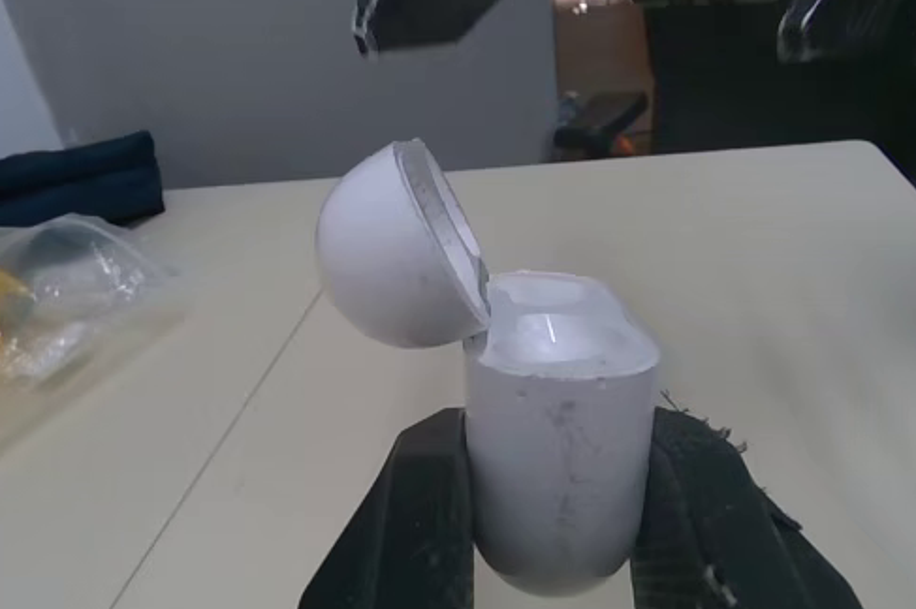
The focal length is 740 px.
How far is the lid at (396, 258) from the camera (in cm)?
7.9
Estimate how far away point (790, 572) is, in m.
0.064
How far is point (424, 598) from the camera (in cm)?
6.2
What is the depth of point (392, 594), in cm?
6.3
